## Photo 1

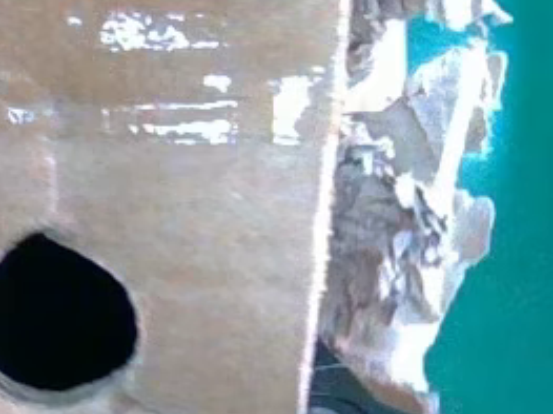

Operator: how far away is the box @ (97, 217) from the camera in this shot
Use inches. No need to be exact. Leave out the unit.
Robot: 4
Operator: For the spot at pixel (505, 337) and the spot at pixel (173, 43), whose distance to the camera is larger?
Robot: spot at pixel (505, 337)
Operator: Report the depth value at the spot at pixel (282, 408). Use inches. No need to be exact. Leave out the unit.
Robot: 4
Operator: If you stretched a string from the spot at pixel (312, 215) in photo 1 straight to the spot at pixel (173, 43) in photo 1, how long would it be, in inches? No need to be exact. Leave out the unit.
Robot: 1
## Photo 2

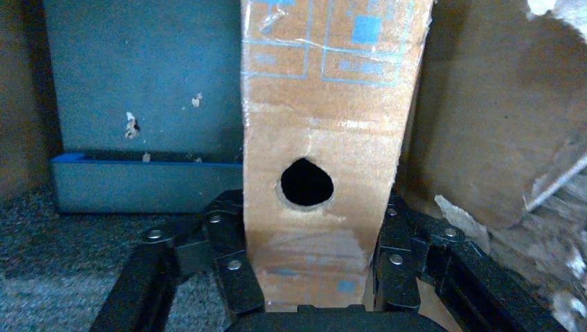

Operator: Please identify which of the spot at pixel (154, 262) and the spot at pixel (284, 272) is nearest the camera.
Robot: spot at pixel (154, 262)
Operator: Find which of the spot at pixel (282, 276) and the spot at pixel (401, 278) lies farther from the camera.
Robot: spot at pixel (282, 276)
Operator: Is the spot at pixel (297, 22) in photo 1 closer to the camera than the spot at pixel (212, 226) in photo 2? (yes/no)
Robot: Yes
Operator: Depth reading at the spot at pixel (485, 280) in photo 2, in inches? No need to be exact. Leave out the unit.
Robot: 3
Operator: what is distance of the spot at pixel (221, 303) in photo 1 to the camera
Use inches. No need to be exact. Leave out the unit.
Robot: 4
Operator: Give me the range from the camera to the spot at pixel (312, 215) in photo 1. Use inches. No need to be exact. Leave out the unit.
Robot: 4
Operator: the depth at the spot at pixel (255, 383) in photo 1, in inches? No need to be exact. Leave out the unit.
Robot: 4
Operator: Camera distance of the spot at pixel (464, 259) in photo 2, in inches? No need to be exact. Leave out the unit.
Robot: 4
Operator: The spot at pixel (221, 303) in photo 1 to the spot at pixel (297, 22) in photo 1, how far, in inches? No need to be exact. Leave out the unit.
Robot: 1
